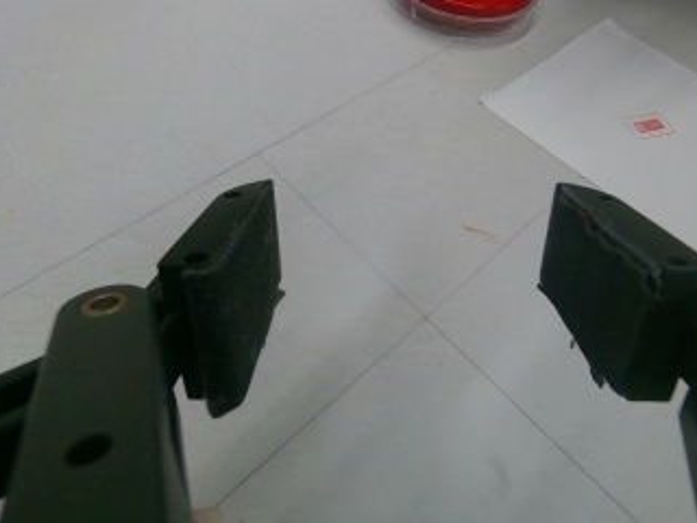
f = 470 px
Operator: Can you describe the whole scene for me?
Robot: Two dark gripper fingers with worn pads are open above a pale surface marked with thin straight lines. A white sheet with a small red mark lies at the upper right, and part of a round, clear-edged object with a bright red inside shows at the top. There is also a faint reddish streak on the surface between the fingers.
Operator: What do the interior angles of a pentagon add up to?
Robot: 540 degrees
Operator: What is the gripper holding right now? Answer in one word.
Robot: Nothing
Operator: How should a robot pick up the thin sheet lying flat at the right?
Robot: Slide it to an edge of the surface or lift a corner first, then pinch it gently.
Operator: Tell me if the surface at 367,330 is beyond 8 in from the camera. (yes/no)
Robot: no
Operator: Estimate the true distance between the paper at pixel 680,164 and the surface at 508,151. Give it in inches.
Robot: 3.1 in
Operator: Can you see whether the paper at pixel 680,164 or the surface at 643,64 is farther from the camera?
Robot: the surface at 643,64
